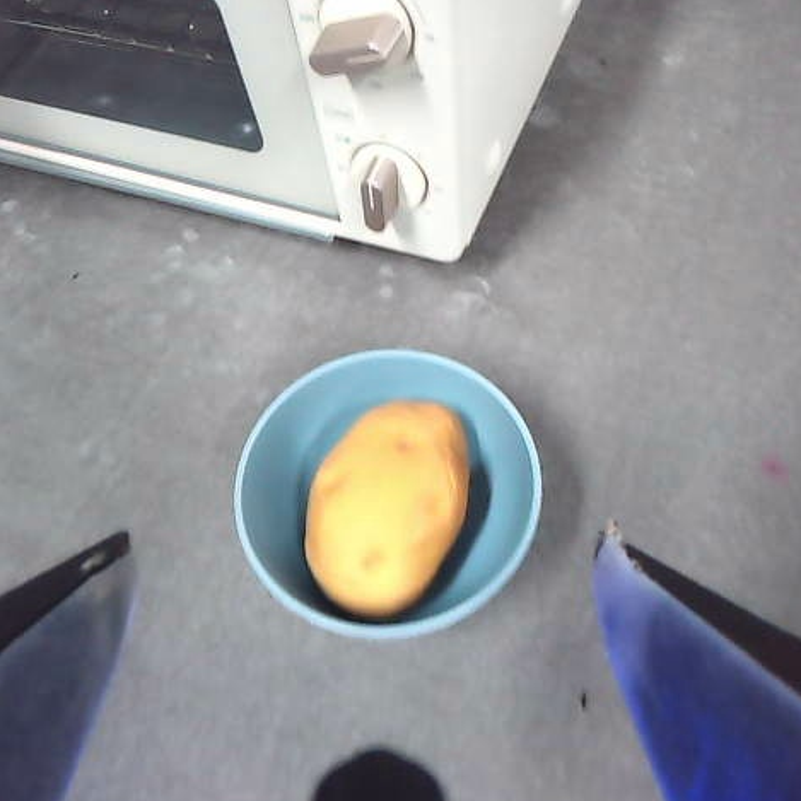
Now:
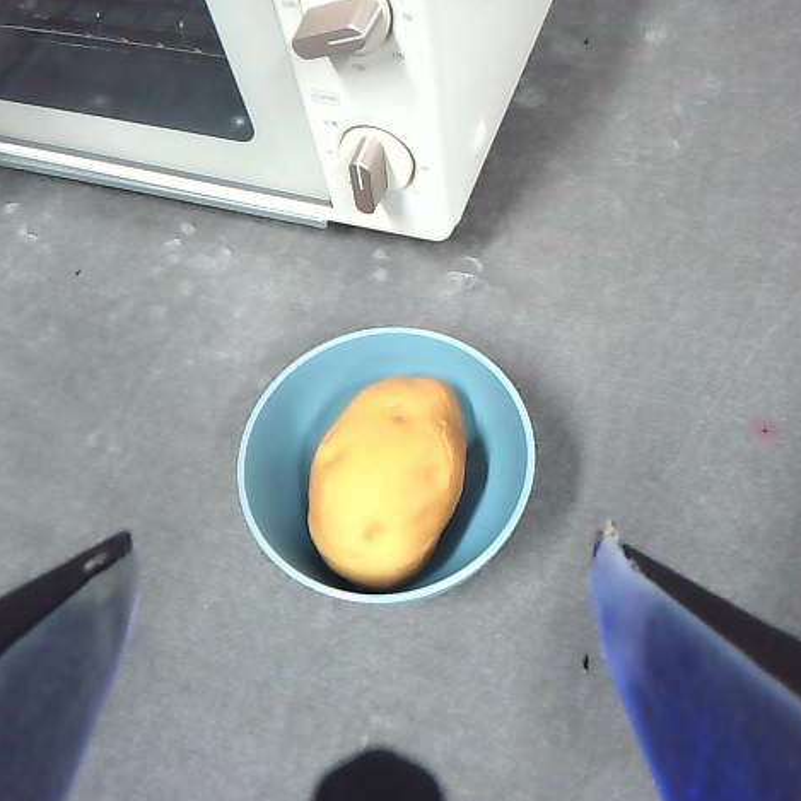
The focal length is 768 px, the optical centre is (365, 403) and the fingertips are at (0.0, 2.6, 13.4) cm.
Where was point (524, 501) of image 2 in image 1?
[526, 534]
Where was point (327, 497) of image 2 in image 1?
[325, 524]
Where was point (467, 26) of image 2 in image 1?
[488, 47]
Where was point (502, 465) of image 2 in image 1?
[505, 495]
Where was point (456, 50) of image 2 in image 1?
[476, 72]
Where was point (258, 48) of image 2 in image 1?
[273, 60]
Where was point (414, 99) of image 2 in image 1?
[430, 119]
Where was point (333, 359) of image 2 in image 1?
[336, 380]
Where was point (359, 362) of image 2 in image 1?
[362, 384]
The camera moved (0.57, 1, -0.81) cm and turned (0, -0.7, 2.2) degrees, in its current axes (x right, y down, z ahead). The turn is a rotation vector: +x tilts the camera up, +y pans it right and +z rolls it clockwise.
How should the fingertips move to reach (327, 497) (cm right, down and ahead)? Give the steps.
Same point in image 1: (325, 524)
Lens distortion: small
Without the rotation = (325, 524) rotated by (0, 0.7, -2.2) degrees = (339, 525)
Shift in y = 525 - 497 = 28 px
Pixels from centre = 525 - 403 = 122 px
Depth = (focal length * move down - pixels from centre * move ahead) / shift = (768 * 1 - 122 * (-0.81)) / 28 = (768 - (-98.82)) / 28 = 866.82 / 28 = 31.0 cm
Right of the camera = (x - centre x) * depth / focal length = (327 - 365) * 31.0 / 768 = -1.5 cm
Down from the camera = (y - centre y) * depth / focal length = (497 - 403) * 31.0 / 768 = 3.8 cm
Offset = (right, down, depth) - fingertips = (-1.5, 3.8, 31.0) - (0.0, 2.6, 13.4) = (-1.5, 1.2, 17.6) cm
Would closing now pinch that exact spot? no
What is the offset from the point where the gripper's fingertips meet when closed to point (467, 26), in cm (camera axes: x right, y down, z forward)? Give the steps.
Same point in image 1: (488, 47)
Lens distortion: small
Without the rotation = (488, 47) rotated by (0, 0.7, -2.2) degrees = (484, 42)
Shift in x = 484 - 467 = 17 px
Pixels from centre = 484 - 365 = 119 px
Depth = (focal length * move right - pixels from centre * move ahead) / shift = (768 * 0.57 - 119 * (-0.81)) / 17 = (437.76 - (-96.39)) / 17 = 534.15 / 17 = 31.4 cm
Right of the camera = (x - centre x) * depth / focal length = (467 - 365) * 31.4 / 768 = 4.2 cm
Down from the camera = (y - centre y) * depth / focal length = (26 - 403) * 31.4 / 768 = -15.4 cm
Offset = (right, down, depth) - fingertips = (4.2, -15.4, 31.4) - (0.0, 2.6, 13.4) = (4.2, -18.0, 18.0) cm
Would closing now pinch that exact spot? no
